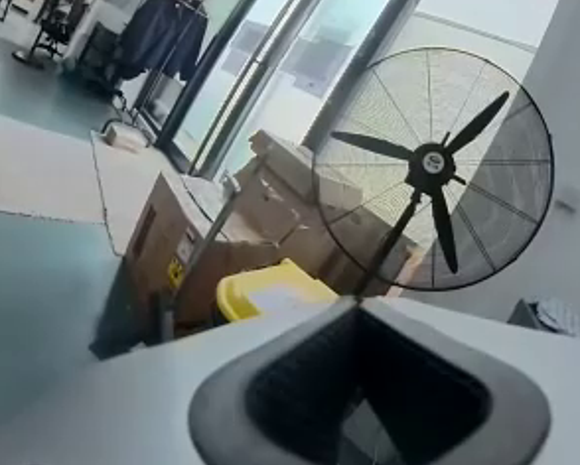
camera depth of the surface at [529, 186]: 719 mm.
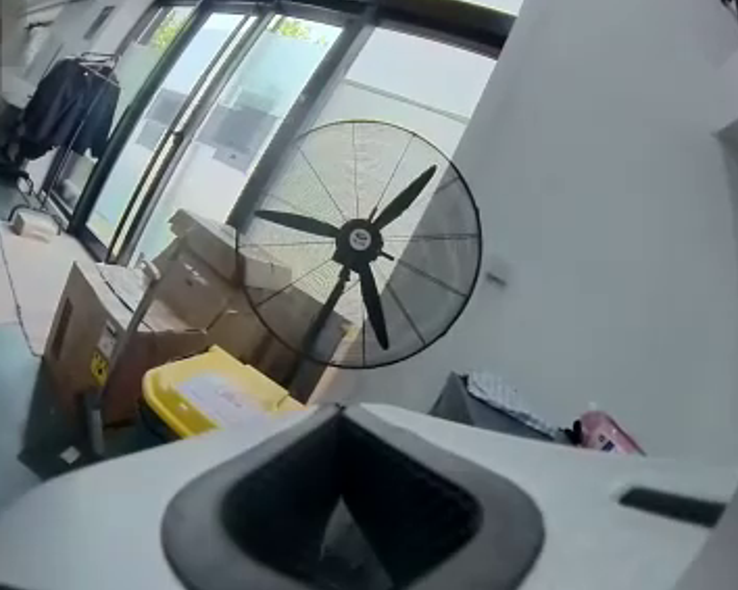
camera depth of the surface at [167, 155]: 1838 mm.
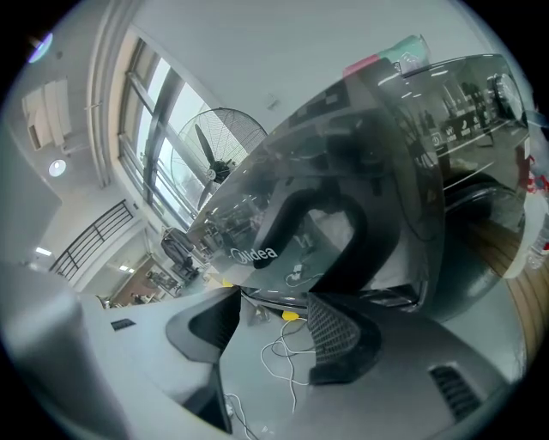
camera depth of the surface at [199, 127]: 619 mm.
